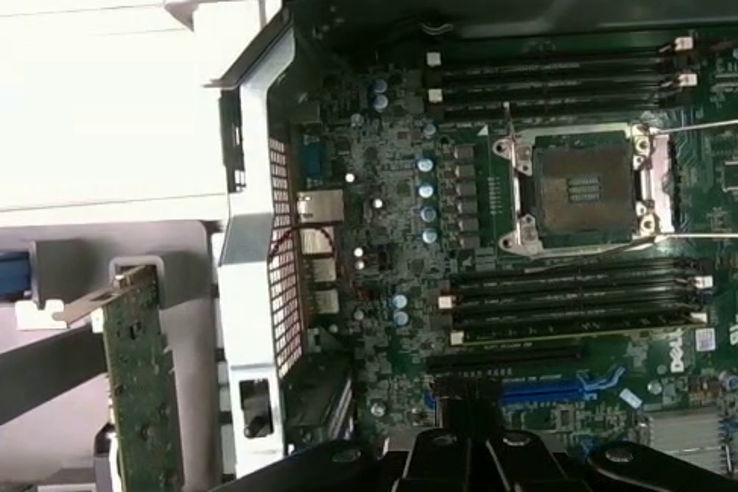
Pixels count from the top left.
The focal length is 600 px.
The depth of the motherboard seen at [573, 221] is 349 millimetres.
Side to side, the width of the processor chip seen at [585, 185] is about 57 millimetres.
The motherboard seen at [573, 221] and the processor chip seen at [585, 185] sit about 22 millimetres from each other.
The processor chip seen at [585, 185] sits 349 millimetres from the camera.
